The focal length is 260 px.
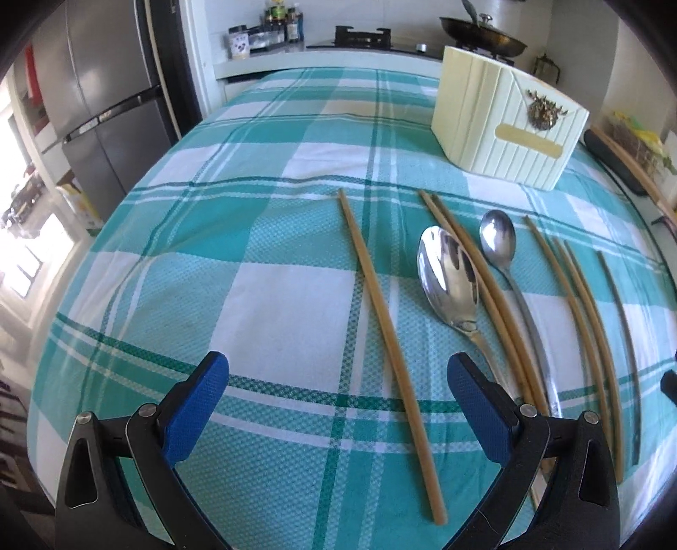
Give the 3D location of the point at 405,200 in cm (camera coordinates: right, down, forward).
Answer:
(5.7, -6.5, 20.4)

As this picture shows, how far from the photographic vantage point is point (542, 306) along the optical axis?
147mm

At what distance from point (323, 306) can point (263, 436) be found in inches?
3.15

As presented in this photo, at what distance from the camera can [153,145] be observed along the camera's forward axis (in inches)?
25.58

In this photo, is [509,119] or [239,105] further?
[239,105]

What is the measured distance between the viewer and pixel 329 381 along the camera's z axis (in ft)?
0.41

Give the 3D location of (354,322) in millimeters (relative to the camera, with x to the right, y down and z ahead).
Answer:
(10, 24, 145)

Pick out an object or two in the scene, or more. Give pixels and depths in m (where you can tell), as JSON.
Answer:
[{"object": "teal checked tablecloth", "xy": [262, 270], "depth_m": 0.165}, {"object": "fridge", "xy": [105, 97]}, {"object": "large spoon", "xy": [448, 279], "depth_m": 0.138}, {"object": "cream utensil holder", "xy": [507, 126], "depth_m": 0.179}]

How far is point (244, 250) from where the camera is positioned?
174 mm

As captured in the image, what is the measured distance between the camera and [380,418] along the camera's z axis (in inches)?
4.53

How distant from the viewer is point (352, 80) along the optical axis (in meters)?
0.44

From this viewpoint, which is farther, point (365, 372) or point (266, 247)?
point (266, 247)

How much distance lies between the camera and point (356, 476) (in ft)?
0.32

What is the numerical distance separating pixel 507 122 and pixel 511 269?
0.479 ft

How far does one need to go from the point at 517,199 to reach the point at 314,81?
0.46 m

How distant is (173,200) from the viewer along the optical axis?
21.2cm

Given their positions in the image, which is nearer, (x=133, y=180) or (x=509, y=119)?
(x=509, y=119)

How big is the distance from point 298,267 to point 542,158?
0.919ft
